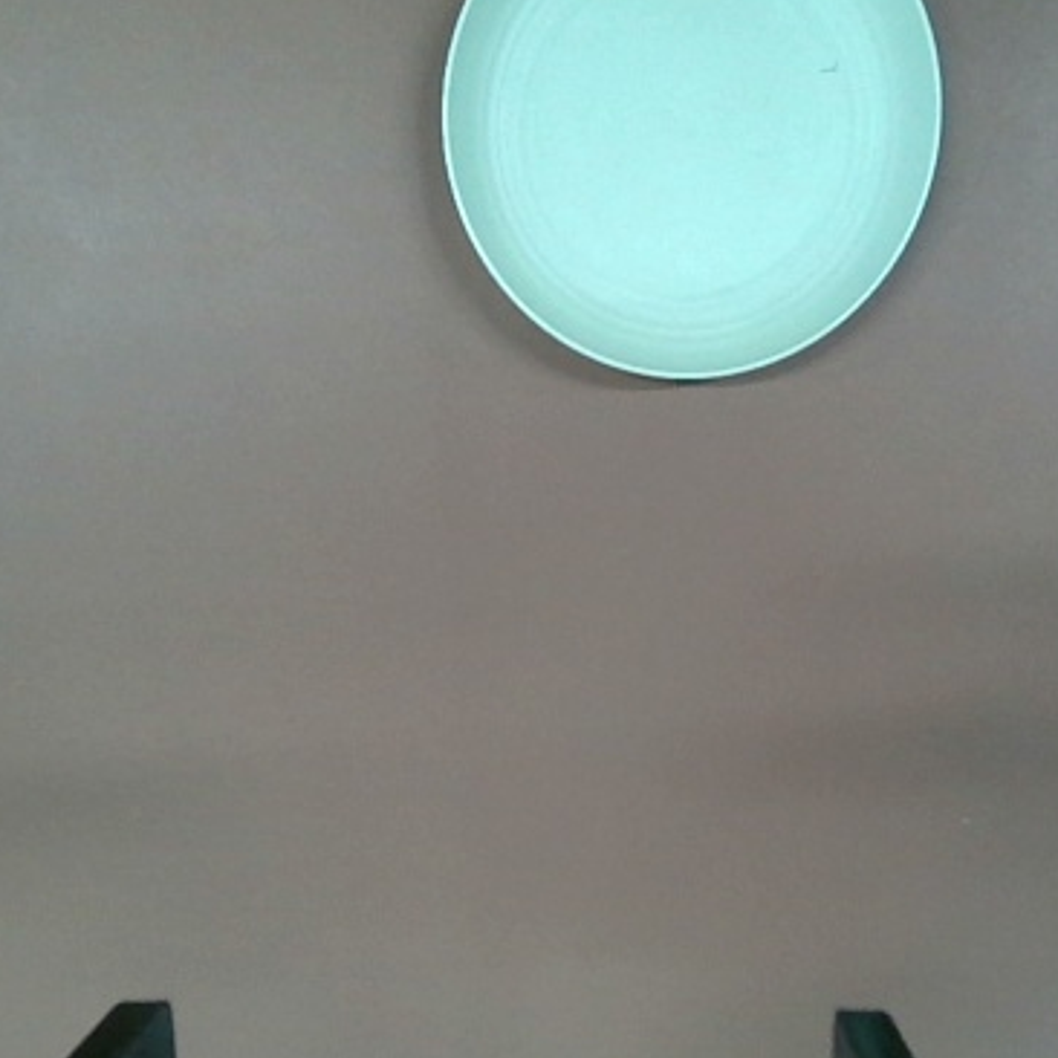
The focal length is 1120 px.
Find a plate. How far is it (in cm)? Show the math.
Pixel: (692, 114)
Edge pixels: (446, 153), (935, 153)
Apparent size = 935 - 446 = 489 px
Physical size: about 22.7 cm
Distance = focal length * physical size / apparent size = 1120 * 22.7 / 489 = 52.0 cm
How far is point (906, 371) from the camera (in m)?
0.556
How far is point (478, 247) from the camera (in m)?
0.523
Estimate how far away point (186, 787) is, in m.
0.609
